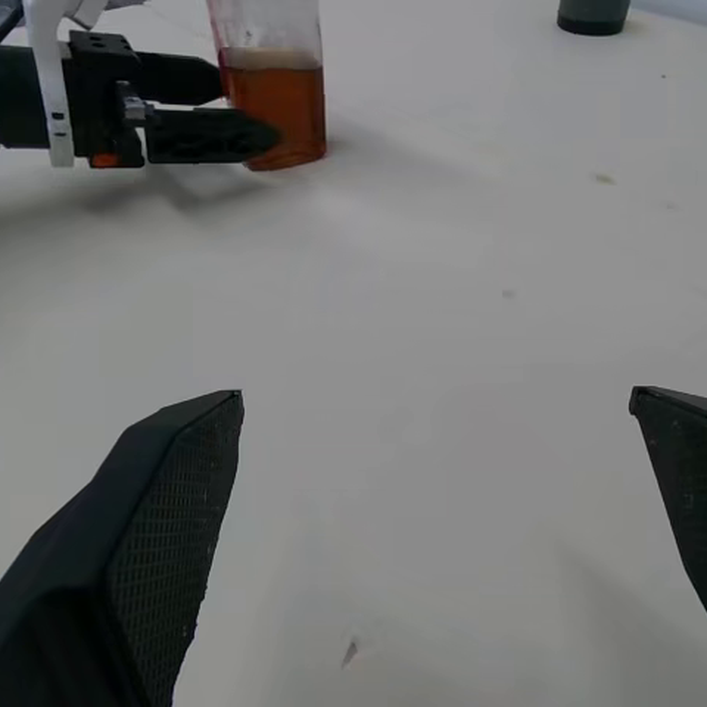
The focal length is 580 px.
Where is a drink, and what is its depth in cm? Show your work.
Location: (274, 84)
Edges: (271, 50), (276, 167)
Span in the image = √((276 − 271)² + (167 − 50)²) = 117 px
Actual span ≈ 6.7 cm
Distance from the camera = focal length × actual span ÷ span in the image = 580 × 6.7 ÷ 117 = 33.2 cm
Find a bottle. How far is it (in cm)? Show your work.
Location: (267, 40)
Edges: (225, 86), (323, 80)
Span in the image = √((323 − 225)² + (86 − 80)²) = 98 px
Actual span ≈ 6.0 cm
Distance from the camera = focal length × actual span ÷ span in the image = 580 × 6.0 ÷ 98 = 35.5 cm
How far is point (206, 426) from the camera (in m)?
0.086
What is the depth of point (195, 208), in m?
0.338
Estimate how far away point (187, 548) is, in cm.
7.5
